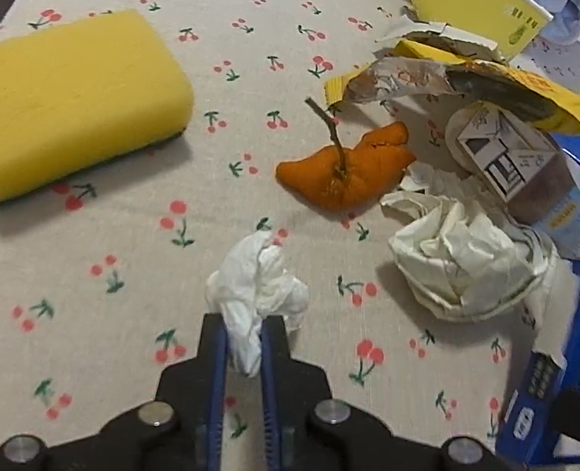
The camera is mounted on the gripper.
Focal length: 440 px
Looking at this photo, what's the depth of the point at (184, 138)? 17.6 cm.
I'd like to know the distance between the point at (98, 180) and the point at (184, 138). 4.2 cm.
Please verify whether the lens is less than 6 cm from the point at (111, 150). Return a boolean. False
Tell me which of the point at (98, 180) and the point at (421, 115) sits nearer to the lens. The point at (98, 180).
